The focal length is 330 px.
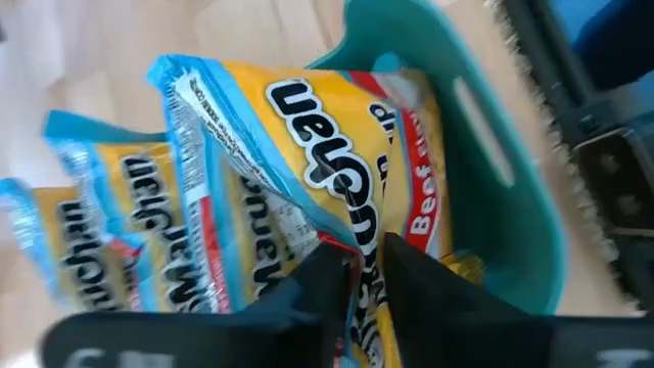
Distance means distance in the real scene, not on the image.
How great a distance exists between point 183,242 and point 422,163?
9.4 centimetres

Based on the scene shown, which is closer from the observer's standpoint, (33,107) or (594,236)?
(594,236)

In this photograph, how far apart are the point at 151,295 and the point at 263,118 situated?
0.077 metres

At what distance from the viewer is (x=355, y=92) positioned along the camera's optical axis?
4.23 inches

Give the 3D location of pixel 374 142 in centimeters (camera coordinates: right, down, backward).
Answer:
(1.4, -1.4, -10.3)

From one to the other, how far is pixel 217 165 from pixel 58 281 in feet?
0.272

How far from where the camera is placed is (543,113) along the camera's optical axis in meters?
0.176

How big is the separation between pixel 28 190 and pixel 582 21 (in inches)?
10.78

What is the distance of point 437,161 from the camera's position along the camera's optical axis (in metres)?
0.121

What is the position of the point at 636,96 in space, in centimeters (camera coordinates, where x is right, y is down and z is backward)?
(14.7, -4.4, -15.7)

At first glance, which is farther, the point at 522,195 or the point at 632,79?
the point at 632,79

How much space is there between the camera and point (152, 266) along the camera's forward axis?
0.397ft

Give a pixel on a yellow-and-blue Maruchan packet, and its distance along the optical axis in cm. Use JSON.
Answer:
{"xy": [337, 174], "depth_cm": 9.3}

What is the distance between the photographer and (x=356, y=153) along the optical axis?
9.8 centimetres

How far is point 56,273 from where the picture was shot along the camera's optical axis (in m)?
0.129

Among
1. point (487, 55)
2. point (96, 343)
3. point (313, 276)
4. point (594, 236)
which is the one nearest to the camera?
point (96, 343)

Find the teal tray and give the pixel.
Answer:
(491, 165)

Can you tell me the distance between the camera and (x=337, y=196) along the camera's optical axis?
0.093 m

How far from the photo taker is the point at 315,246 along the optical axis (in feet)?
0.335
